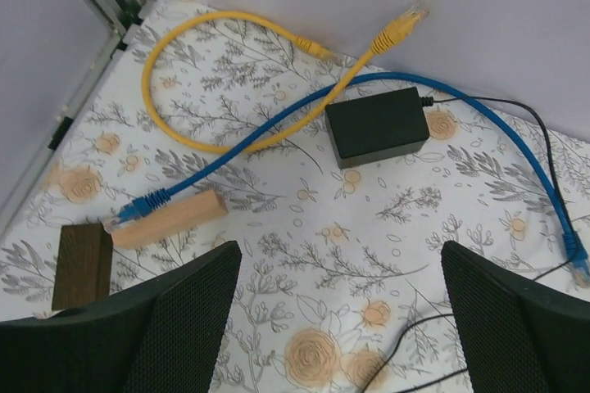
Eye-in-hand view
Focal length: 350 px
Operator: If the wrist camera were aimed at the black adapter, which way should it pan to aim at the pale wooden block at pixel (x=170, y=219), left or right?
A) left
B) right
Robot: A
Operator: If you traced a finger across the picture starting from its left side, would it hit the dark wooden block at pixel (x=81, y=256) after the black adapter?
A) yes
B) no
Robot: B
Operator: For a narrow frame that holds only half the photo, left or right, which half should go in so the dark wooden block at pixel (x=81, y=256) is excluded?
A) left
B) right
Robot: B
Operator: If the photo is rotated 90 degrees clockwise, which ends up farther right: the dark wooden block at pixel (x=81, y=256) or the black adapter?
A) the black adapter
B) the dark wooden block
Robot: A
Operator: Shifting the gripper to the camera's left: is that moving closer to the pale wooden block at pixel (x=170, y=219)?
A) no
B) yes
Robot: B
